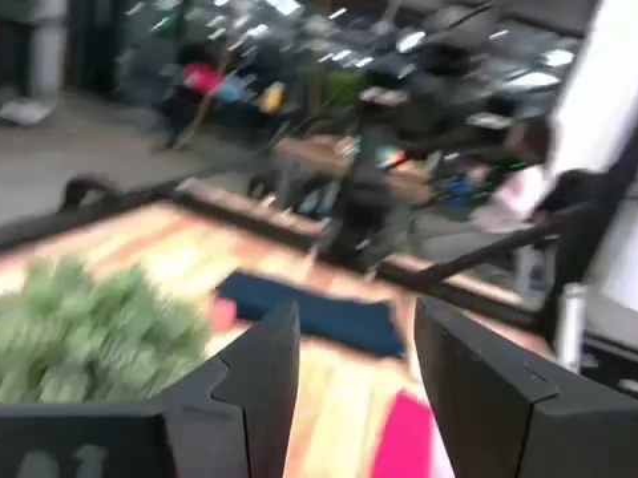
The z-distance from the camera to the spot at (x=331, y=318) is five hundred fifty-one millimetres.
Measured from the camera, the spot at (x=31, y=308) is two hundred twenty-six millimetres away.
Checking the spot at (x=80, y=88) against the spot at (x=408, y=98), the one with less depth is the spot at (x=408, y=98).
